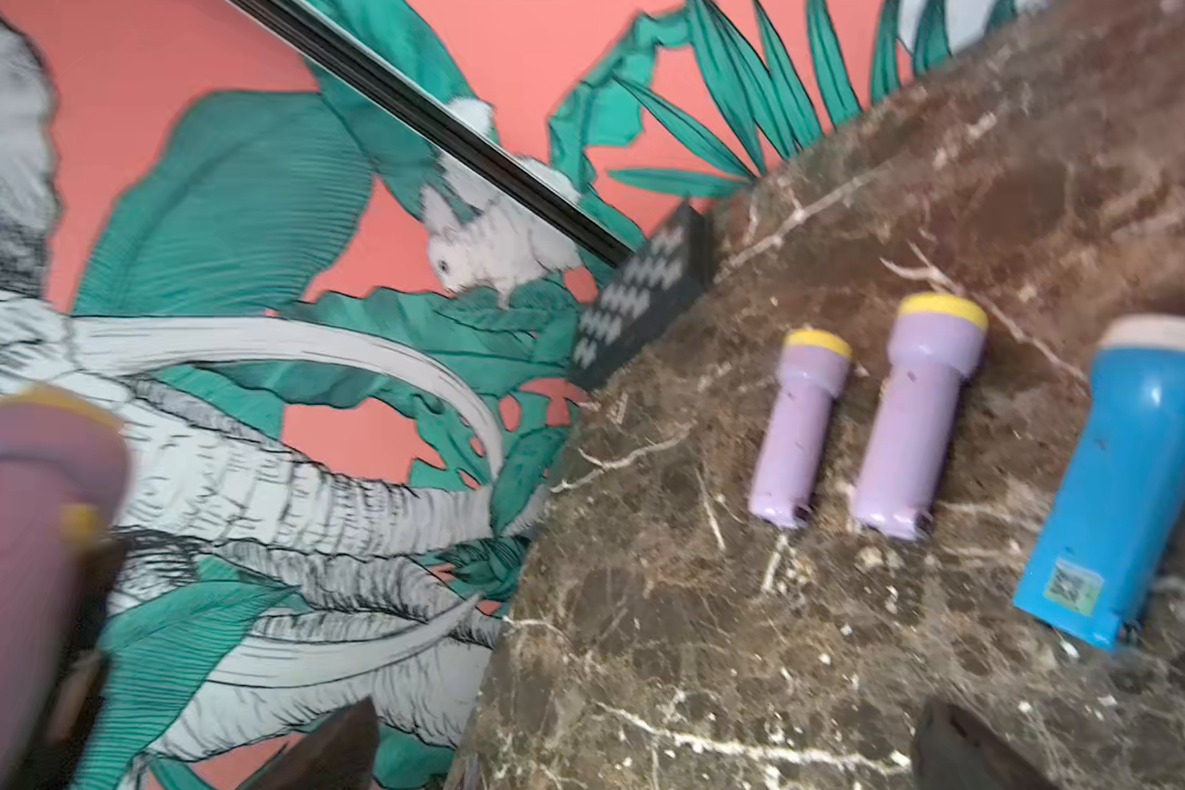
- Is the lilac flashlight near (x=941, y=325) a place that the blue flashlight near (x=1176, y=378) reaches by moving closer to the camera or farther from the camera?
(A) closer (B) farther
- (B)
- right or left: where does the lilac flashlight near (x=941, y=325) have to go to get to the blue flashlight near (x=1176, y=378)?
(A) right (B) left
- (A)
